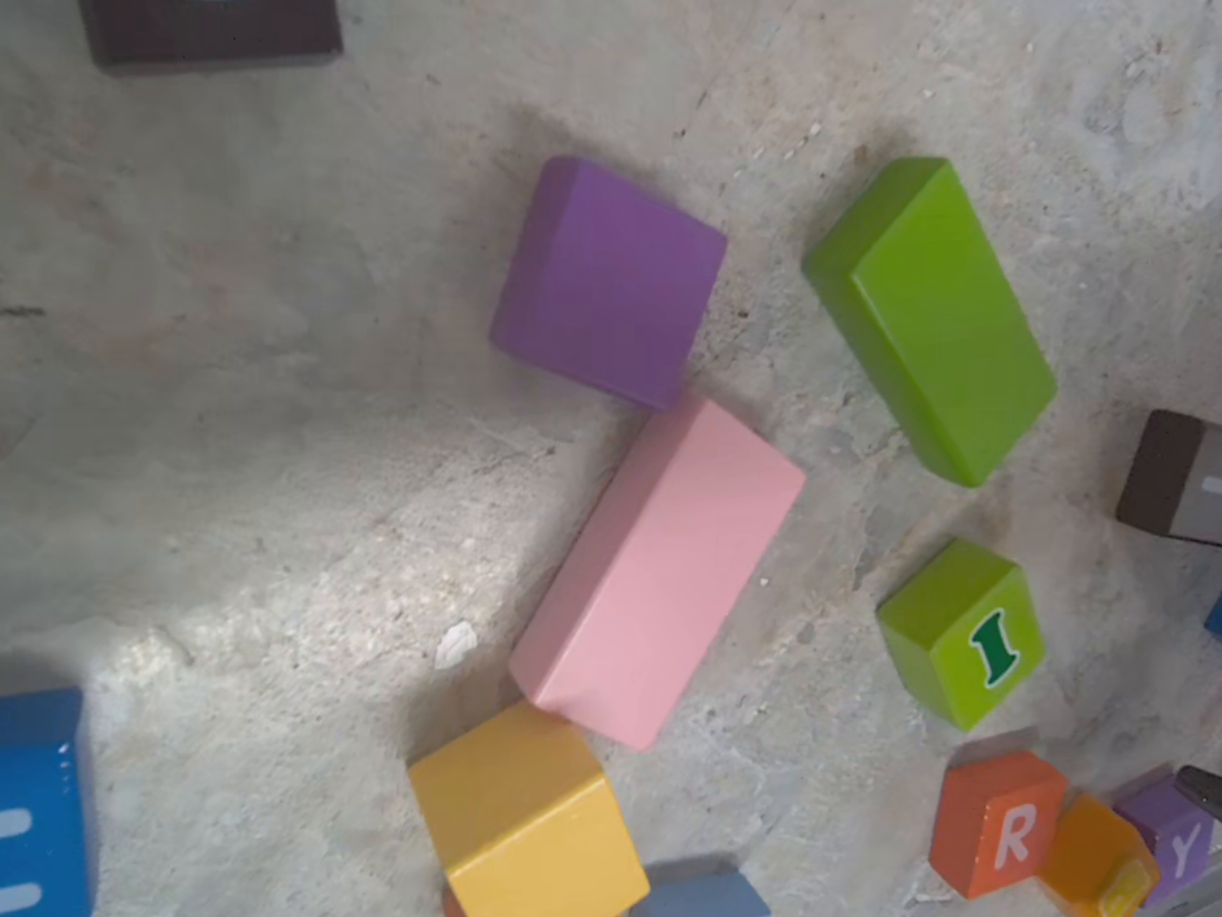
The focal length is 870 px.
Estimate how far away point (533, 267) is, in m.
0.14
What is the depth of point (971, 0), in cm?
16.8
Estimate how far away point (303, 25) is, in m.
0.11
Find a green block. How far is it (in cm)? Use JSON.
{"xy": [905, 272], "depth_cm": 16.1}
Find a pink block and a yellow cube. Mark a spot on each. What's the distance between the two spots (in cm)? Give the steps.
Pink block: pixel (697, 500), depth ≈ 15.4 cm
Yellow cube: pixel (515, 799), depth ≈ 14.5 cm
Gap across the image ≈ 5.5 cm
Depth gap = 15.4 - 14.5 = 0.9 cm
Straight-line distance = √(gap across the image² + depth gap²) = √(5.5² + 0.9²) = 5.6 cm
